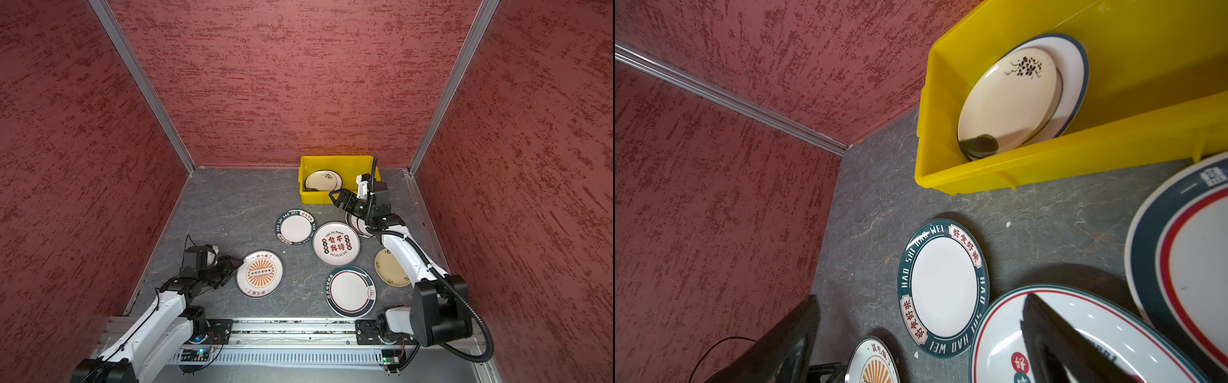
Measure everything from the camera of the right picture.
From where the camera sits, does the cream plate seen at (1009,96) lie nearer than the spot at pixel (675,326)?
yep
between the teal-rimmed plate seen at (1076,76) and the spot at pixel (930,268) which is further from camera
spot at pixel (930,268)
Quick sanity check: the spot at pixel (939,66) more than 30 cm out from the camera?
yep
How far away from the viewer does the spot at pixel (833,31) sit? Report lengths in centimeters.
41.9
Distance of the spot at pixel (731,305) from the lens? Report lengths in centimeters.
61.5
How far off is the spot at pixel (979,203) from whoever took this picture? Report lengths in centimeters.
33.4
